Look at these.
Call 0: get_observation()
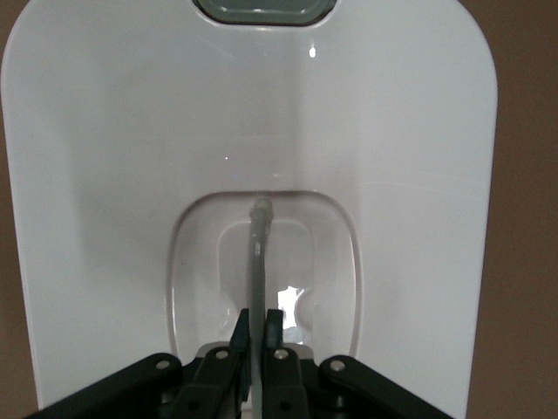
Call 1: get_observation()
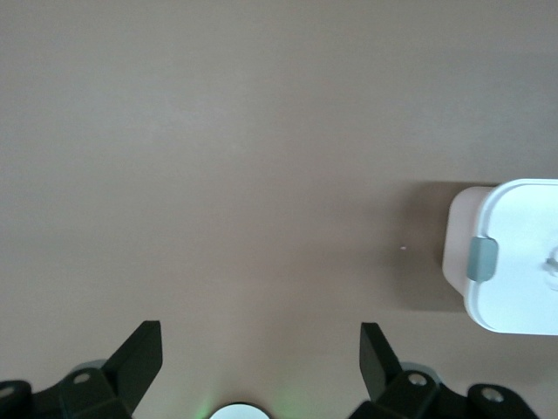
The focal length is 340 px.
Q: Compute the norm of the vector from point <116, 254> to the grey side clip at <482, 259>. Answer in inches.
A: 24.6 inches.
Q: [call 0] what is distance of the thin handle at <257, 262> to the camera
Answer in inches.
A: 6.8 inches.
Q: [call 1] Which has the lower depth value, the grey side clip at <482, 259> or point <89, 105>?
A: The grey side clip at <482, 259>.
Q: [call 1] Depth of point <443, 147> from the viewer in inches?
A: 24.3 inches.
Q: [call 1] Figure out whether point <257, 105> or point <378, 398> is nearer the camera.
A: Point <378, 398>.
